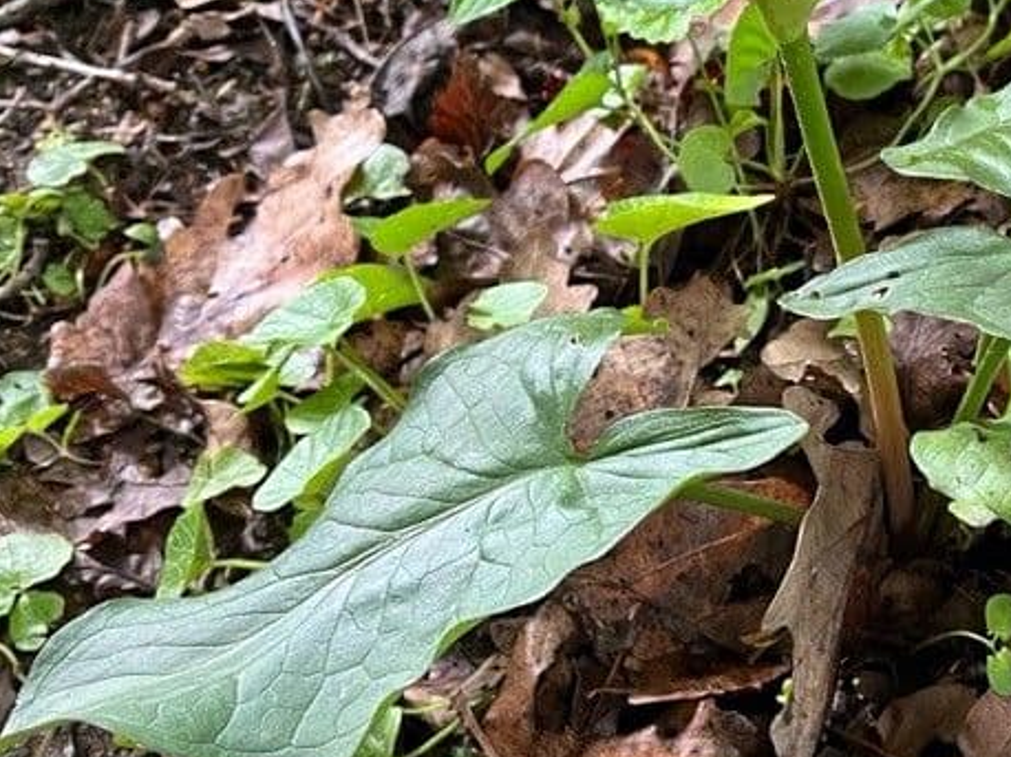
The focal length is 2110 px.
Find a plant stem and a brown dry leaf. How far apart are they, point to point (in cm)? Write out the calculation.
Plant stem: at (855, 250), depth ≈ 47.6 cm
Brown dry leaf: at (822, 596), depth ≈ 48.3 cm
Difference across the image ≈ 8.0 cm
Depth difference = 48.3 - 47.6 = 0.7 cm
Straight-line distance = sqrt(difference across the image^2 + depth difference^2) = sqrt(8.0^2 + 0.7^2) = 8.0 cm
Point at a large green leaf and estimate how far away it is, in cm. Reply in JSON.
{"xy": [394, 563], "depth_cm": 41.5}
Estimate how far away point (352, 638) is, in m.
0.400
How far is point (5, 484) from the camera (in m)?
0.633
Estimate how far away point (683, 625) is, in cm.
51.3
